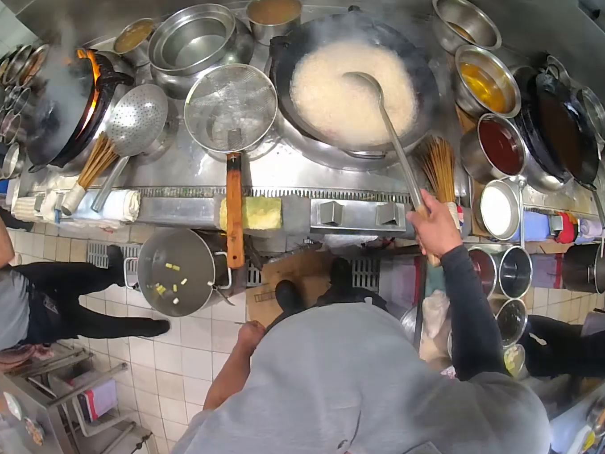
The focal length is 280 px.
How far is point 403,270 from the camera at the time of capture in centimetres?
123.0

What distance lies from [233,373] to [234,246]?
28.4 centimetres

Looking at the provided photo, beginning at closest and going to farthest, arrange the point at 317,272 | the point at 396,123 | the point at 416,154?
the point at 396,123
the point at 416,154
the point at 317,272

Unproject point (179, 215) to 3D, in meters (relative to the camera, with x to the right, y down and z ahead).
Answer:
(-0.349, -0.033, 0.723)

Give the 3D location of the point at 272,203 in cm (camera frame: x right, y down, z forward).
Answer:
(-7.6, -5.9, 68.6)

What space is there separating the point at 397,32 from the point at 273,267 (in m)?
1.232

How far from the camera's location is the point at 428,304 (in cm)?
67.3

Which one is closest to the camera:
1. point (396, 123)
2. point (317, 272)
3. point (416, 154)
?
point (396, 123)

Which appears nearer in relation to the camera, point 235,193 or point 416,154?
point 235,193

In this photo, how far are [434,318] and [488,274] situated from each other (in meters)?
0.203

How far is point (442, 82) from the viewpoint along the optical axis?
796 mm

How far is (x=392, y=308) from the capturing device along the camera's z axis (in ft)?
3.985

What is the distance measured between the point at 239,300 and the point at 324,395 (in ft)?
4.041

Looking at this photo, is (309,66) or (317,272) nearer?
(309,66)

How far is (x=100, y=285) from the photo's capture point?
1348mm

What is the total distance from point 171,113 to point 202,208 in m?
0.402

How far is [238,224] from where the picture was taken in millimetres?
626

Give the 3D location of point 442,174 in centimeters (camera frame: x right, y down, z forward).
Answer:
(39.5, -14.7, 69.6)

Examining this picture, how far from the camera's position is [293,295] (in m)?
1.413

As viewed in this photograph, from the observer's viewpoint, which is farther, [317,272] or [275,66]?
[317,272]

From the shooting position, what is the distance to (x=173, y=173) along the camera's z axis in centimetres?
79.6

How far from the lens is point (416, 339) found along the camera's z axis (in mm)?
705

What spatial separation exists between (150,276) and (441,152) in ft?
3.566
